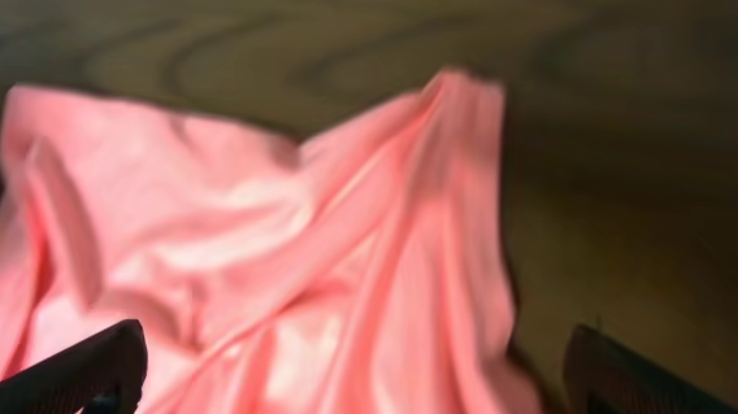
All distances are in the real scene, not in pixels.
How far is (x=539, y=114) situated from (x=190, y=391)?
0.240m

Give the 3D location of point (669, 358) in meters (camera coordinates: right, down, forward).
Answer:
(0.127, 0.064, 0.182)

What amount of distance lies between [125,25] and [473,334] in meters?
0.321

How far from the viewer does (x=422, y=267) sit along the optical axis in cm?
21.4

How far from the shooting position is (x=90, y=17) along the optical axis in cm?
31.7

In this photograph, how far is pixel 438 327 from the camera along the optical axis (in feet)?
0.683

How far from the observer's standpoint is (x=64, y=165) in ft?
0.942

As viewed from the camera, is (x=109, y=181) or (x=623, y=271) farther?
(x=109, y=181)

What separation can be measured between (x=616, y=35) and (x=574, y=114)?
46 mm

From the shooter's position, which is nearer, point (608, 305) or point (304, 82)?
point (608, 305)

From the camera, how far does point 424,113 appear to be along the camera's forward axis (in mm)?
230

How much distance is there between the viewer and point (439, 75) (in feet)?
0.763

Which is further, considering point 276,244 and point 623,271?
point 276,244

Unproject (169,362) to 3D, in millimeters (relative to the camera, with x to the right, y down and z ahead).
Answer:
(-115, 90, 239)

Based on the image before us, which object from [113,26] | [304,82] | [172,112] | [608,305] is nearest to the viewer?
[608,305]

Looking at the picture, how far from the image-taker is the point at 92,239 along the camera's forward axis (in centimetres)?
27.0

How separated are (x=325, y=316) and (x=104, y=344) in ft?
0.462

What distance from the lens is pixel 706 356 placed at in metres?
0.179

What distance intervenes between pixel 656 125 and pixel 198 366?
10.46 inches

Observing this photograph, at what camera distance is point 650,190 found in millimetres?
196

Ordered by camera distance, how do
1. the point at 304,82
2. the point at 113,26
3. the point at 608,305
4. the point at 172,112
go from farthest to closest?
the point at 113,26 > the point at 172,112 > the point at 304,82 > the point at 608,305

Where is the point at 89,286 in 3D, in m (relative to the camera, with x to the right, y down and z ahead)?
(-0.181, 0.051, 0.265)

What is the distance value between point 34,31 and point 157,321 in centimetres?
27.2
